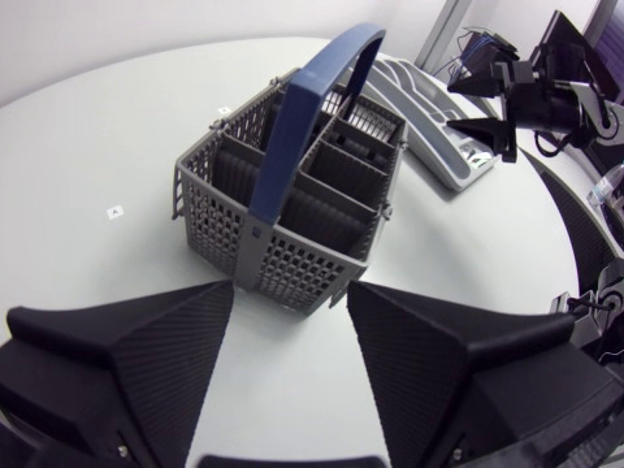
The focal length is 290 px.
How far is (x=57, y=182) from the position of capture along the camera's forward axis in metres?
0.259

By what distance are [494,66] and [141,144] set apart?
504 millimetres

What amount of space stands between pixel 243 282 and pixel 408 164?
34.9cm

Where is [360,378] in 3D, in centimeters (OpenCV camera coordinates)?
(4.9, 14.1, 26.0)

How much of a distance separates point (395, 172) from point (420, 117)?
340 millimetres

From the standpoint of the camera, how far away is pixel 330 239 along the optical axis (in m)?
0.253

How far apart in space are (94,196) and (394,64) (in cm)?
68.6

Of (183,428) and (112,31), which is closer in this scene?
(183,428)

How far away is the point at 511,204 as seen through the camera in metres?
0.533

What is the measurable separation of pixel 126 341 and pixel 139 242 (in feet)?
0.863

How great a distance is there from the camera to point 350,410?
24.0 centimetres

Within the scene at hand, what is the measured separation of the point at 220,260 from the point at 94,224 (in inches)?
6.01

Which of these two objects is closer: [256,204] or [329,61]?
[329,61]

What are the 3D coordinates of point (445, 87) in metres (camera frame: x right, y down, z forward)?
(0.450, -0.470, 0.816)

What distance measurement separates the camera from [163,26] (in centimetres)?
44.2

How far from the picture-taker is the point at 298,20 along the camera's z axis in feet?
2.152

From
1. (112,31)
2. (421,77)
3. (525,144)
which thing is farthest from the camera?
(525,144)

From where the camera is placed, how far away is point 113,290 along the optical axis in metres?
0.230

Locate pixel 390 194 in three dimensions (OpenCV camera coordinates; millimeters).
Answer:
(65, -32, 235)

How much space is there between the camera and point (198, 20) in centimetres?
48.5

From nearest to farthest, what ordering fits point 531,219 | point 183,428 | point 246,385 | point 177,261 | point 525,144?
1. point 183,428
2. point 246,385
3. point 177,261
4. point 531,219
5. point 525,144

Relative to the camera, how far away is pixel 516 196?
56.3cm
